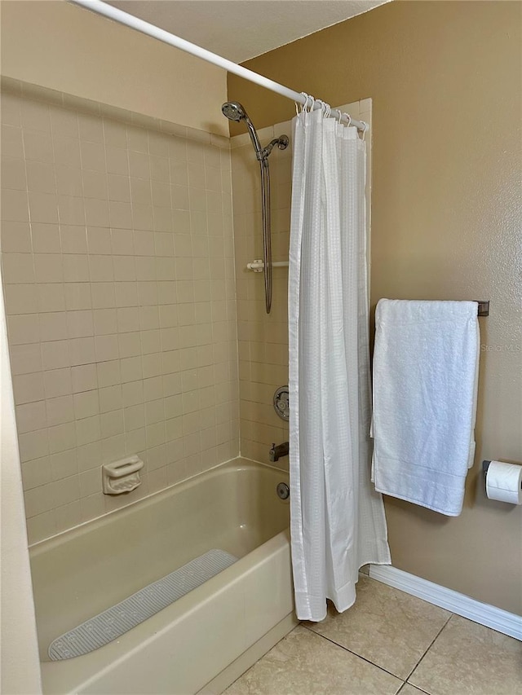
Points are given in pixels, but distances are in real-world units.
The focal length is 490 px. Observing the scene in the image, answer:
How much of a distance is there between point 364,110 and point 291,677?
6.86 feet

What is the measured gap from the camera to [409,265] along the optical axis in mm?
1909

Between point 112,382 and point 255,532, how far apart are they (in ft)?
3.49

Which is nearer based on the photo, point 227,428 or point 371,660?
point 371,660

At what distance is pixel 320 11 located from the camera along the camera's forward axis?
187 cm

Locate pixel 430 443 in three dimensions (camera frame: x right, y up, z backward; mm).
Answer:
(614, -349, -1772)

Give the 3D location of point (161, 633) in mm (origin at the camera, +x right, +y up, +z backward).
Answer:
(-280, -810, -1382)

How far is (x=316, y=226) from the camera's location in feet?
5.36

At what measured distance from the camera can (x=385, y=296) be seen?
6.54 ft

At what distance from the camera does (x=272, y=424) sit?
97.0 inches

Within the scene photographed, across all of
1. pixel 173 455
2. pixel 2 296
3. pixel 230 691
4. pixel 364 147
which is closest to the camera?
pixel 2 296

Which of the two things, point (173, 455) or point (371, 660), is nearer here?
point (371, 660)

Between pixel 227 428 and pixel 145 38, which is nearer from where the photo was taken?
pixel 145 38

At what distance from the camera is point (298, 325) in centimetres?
169

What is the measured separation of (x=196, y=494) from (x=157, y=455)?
297 millimetres

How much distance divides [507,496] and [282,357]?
1.13m

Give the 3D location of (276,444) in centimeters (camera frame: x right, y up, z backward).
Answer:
(8, -49, -246)

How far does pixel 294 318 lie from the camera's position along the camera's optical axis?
1.67m

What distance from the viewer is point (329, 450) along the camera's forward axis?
1732mm

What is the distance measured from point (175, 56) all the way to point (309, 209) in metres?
1.10

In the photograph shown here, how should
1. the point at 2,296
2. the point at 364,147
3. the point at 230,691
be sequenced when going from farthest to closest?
1. the point at 364,147
2. the point at 230,691
3. the point at 2,296

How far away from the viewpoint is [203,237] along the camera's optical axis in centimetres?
235

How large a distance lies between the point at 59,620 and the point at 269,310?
5.02ft
